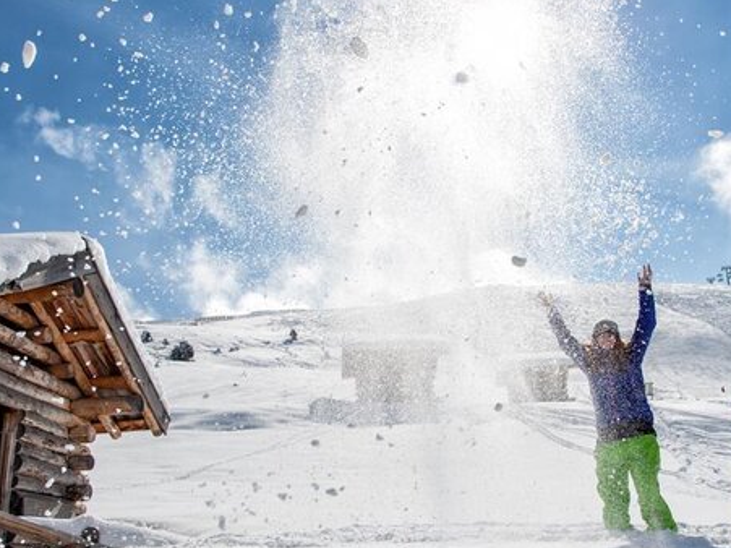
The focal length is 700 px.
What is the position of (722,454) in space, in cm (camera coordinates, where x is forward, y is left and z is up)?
(1448, -793, -402)

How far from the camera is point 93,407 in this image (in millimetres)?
9575

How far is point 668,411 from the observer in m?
21.9

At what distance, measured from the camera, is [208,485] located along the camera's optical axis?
12.3 metres

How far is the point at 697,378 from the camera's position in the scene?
4528 centimetres

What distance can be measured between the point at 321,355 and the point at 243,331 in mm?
15961

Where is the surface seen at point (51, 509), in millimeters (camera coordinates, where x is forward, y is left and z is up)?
(9031, 3891, -2963)

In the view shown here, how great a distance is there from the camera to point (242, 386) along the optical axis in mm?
33676

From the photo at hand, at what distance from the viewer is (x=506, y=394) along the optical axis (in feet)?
111

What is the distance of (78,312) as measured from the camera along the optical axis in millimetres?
8097

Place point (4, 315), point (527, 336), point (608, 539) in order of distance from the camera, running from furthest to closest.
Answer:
point (527, 336)
point (4, 315)
point (608, 539)

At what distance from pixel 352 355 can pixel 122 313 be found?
23.8 meters

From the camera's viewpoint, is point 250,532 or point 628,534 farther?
point 250,532

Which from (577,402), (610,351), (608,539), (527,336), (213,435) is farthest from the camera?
(527,336)

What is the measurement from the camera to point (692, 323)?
61929 millimetres

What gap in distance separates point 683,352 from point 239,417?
41784 mm

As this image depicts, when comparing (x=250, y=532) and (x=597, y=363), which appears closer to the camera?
(x=597, y=363)

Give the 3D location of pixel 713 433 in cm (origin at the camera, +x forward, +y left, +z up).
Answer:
(1756, -937, -429)

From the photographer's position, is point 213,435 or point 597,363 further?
point 213,435

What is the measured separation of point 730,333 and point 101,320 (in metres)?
61.2

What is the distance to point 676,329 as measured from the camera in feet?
195

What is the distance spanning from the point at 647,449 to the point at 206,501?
7311 mm

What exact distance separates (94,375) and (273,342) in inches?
2101
